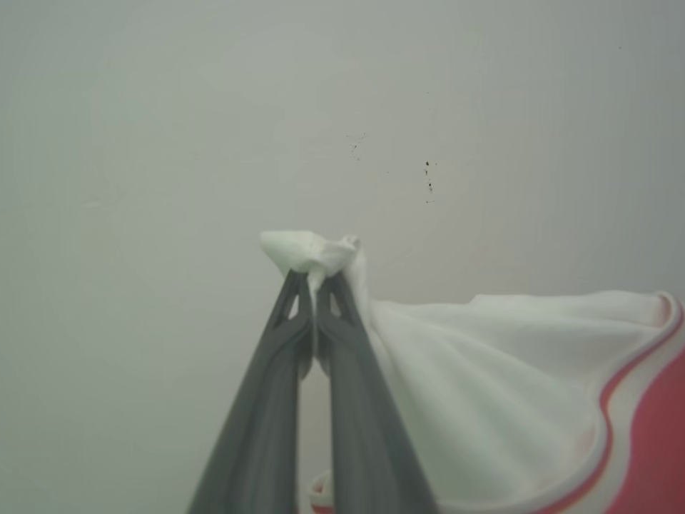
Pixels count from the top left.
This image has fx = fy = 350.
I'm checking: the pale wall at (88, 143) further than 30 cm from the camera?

yes

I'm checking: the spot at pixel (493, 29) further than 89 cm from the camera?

no

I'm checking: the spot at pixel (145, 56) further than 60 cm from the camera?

no

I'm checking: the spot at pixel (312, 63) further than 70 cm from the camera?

no

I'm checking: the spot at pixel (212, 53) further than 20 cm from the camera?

yes

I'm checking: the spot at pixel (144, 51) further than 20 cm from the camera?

yes

